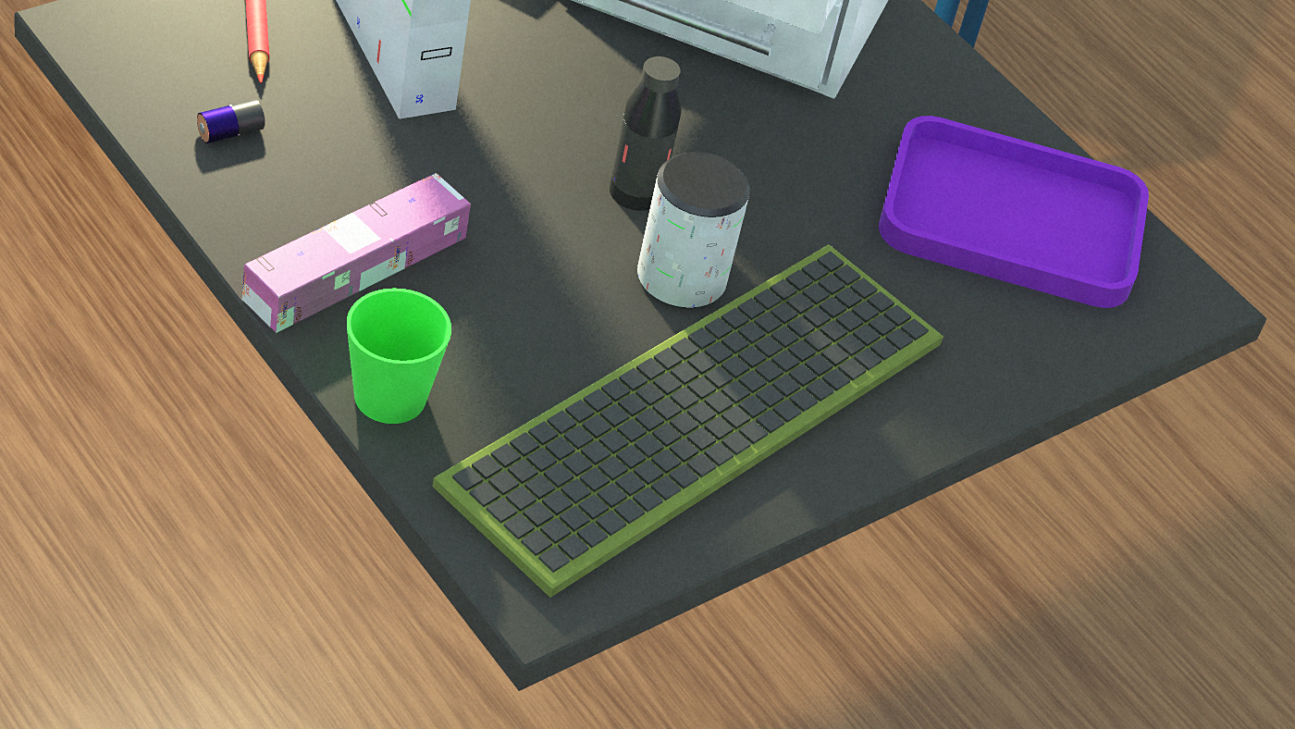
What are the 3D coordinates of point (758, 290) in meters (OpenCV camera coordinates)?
(0.090, -0.060, 2.062)

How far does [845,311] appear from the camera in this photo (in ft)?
6.765

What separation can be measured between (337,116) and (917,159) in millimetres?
505

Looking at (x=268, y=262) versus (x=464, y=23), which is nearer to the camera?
(x=268, y=262)

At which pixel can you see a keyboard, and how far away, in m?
[684, 418], 1.947 m

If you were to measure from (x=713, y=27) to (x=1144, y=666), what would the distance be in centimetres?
117.4

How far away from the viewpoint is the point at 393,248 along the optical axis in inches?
78.91

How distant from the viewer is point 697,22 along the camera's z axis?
2.212m

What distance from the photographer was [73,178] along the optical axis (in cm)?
330.9

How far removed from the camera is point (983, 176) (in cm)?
222.3

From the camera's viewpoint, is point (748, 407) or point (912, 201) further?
point (912, 201)

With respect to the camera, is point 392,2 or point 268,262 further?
point 392,2

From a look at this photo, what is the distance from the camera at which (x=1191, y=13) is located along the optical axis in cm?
395.2

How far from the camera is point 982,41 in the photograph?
12.528 feet

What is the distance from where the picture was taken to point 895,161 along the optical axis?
2.188 meters

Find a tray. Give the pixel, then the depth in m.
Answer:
(1016, 211), 2.198 m

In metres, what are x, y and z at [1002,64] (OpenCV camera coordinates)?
(0.528, -0.447, 3.787)

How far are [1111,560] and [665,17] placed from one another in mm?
1202

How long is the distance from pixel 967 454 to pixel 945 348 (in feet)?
0.379
